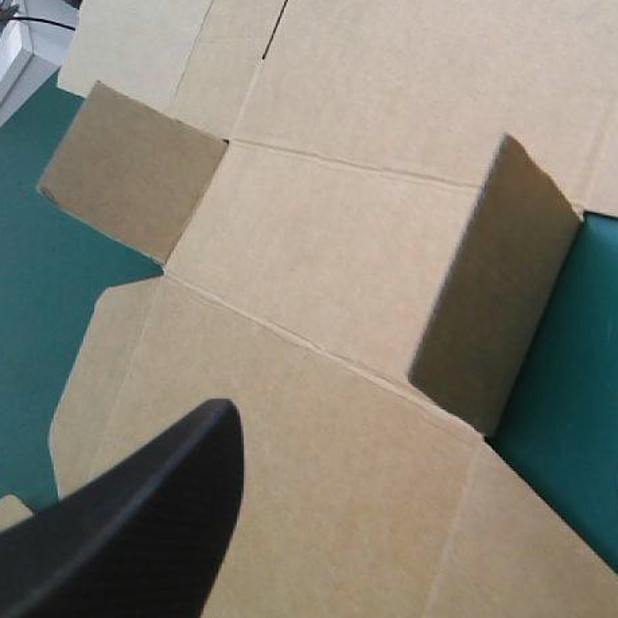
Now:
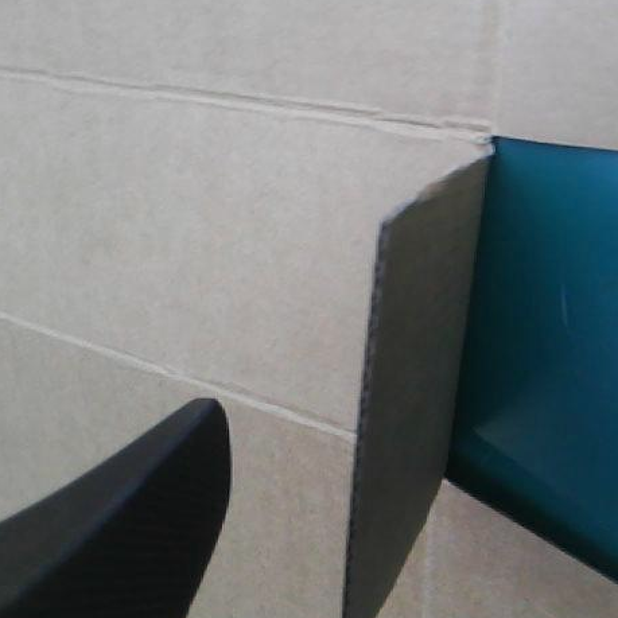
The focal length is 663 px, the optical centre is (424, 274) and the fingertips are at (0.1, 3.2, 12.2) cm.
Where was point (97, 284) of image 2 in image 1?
[292, 284]
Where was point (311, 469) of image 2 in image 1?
[390, 432]
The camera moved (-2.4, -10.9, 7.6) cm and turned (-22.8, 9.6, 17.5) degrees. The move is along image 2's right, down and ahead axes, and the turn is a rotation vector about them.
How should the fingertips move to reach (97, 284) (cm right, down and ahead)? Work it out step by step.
Same point in image 1: (292, 284)
Lens distortion: small
Without the rotation = (292, 284) rotated by (22.8, -9.6, -17.5) degrees = (126, 69)
Parallax in y = 69 − 284 = -215 px
Pixels from centre = 69 − 274 = -205 px
Depth = (focal length × move down − pixels from centre × move ahead) / parallax = (663 × (-10.9) − (-205) × 7.6) / (-215) = (-7226.7 − (-1558)) / (-215) = -5668.7 / (-215) = 26.4 cm
Right of the camera = (x − centre x) × depth / focal length = (97 − 424) × 26.4 / 663 = -13.0 cm
Down from the camera = (y − centre y) × depth / focal length = (284 − 274) × 26.4 / 663 = 0.4 cm
Offset = (right, down, depth) − fingertips = (-13.0, 0.4, 26.4) − (0.1, 3.2, 12.2) = (-13.1, -2.8, 14.2) cm
Between the fingers? no
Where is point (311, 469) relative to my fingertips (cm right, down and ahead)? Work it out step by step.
Same point in image 1: (390, 432)
Lens distortion: small
Without the rotation = (390, 432) rotated by (22.8, -9.6, -17.5) degrees = (288, 188)
Parallax in y = 188 − 469 = -281 px
Pixels from centre = 188 − 274 = -86 px
Depth = (focal length × move down − pixels from centre × move ahead) / parallax = (663 × (-10.9) − (-86) × 7.6) / (-281) = (-7226.7 − (-653.6)) / (-281) = -6573.1 / (-281) = 23.4 cm
Right of the camera = (x − centre x) × depth / focal length = (311 − 424) × 23.4 / 663 = -4.0 cm
Down from the camera = (y − centre y) × depth / focal length = (469 − 274) × 23.4 / 663 = 6.9 cm
Offset = (right, down, depth) − fingertips = (-4.0, 6.9, 23.4) − (0.1, 3.2, 12.2) = (-4.1, 3.7, 11.2) cm
Between the fingers? no
